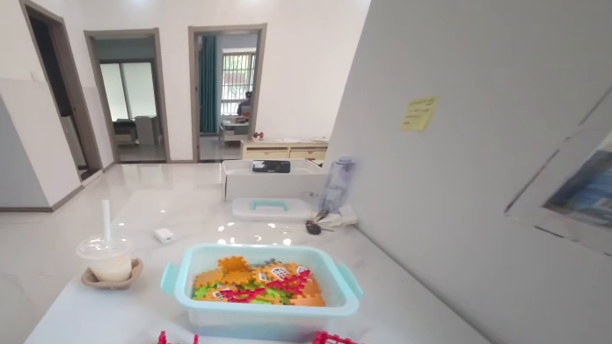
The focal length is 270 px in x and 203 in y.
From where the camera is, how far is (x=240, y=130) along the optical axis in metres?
5.245

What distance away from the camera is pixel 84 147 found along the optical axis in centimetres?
328.3

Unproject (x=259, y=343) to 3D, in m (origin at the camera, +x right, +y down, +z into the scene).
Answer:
(-0.048, 0.327, 0.347)

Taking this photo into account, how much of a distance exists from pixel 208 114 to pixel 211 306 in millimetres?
7094

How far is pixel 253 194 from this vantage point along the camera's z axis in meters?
1.001

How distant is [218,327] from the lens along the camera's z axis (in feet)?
1.101

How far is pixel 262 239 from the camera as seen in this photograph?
12.410 feet

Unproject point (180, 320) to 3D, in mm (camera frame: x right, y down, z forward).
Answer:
(-183, 315, 359)

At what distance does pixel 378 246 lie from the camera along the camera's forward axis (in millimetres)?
747

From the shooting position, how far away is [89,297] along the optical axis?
34.9 cm

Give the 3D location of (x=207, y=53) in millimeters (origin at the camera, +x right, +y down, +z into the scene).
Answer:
(-2108, -3323, 6511)

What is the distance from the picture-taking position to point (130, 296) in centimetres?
37.9

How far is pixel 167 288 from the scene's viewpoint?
12.66 inches

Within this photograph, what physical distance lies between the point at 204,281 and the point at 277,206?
54.2 cm
